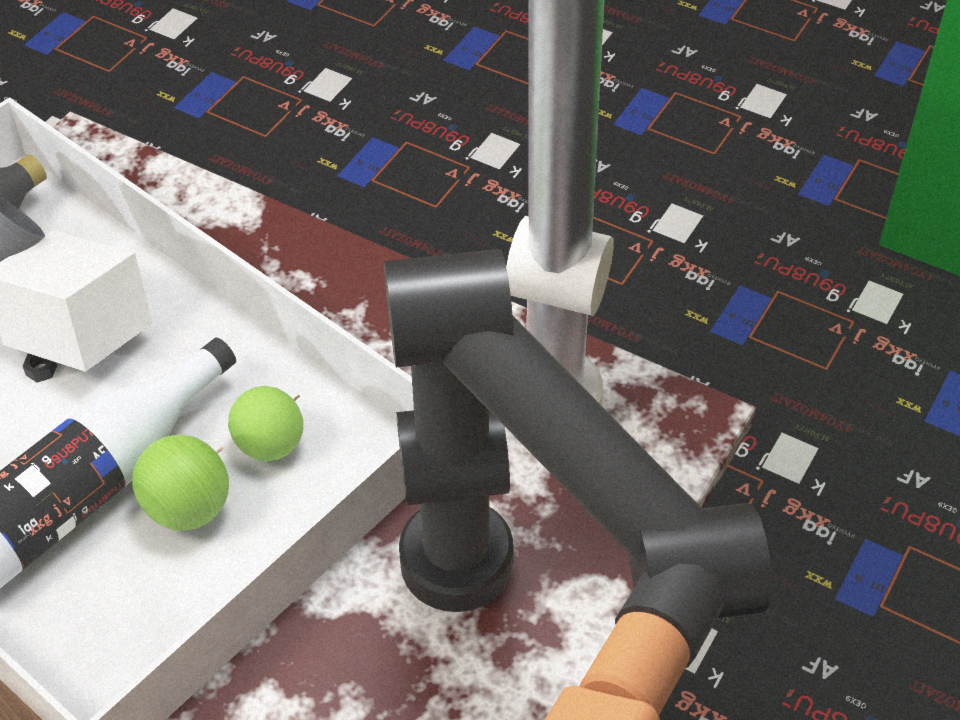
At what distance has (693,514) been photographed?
98.8 centimetres

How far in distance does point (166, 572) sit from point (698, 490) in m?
0.46

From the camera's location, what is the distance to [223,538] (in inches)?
51.29

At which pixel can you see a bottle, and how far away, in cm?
(92, 457), 127.4 cm

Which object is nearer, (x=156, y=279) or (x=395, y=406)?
(x=395, y=406)

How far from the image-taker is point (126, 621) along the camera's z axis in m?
1.25

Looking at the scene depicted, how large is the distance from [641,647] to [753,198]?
1.59 metres

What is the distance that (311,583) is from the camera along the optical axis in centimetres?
127.5

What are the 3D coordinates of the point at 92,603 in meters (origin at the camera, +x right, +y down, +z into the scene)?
(-0.320, 0.201, 1.264)

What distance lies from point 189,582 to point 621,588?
35.9cm

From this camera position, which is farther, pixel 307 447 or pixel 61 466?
pixel 307 447

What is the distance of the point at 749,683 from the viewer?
1.89 metres

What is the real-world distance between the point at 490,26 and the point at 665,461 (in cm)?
150.8

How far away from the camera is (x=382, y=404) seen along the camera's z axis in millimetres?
1382

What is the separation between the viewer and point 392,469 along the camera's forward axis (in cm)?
128.2

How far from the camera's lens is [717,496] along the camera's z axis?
6.764ft

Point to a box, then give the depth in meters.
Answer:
(71, 300), 1.330 meters

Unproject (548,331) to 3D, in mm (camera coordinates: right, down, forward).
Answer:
(57, -24, 1275)

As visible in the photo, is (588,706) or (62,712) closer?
(588,706)
